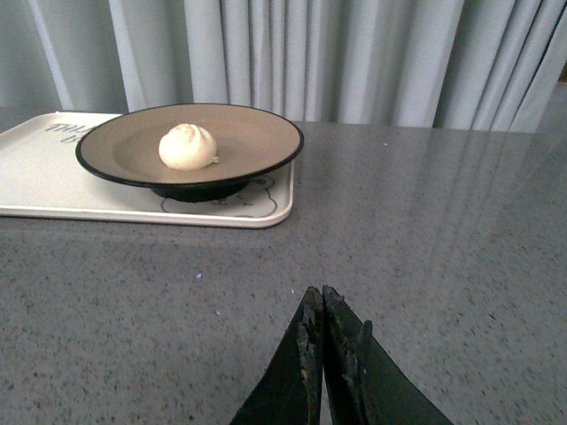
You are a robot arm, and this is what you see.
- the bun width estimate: 57 millimeters
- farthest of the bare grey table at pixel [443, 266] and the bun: the bun
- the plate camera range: 421 millimeters
